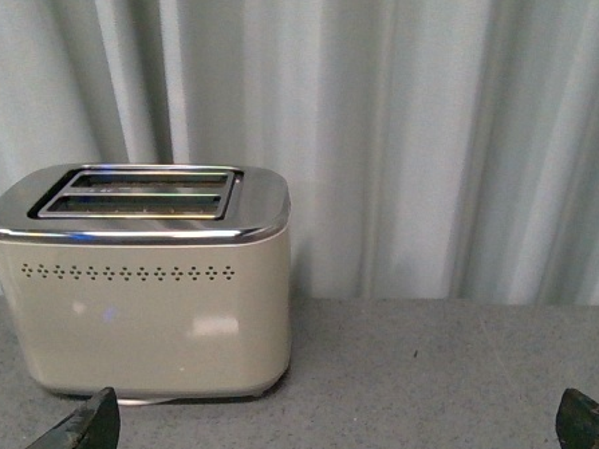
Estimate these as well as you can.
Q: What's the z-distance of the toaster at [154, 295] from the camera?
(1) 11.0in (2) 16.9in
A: 2
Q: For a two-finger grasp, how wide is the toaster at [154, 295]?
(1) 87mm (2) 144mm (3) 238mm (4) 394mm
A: 3
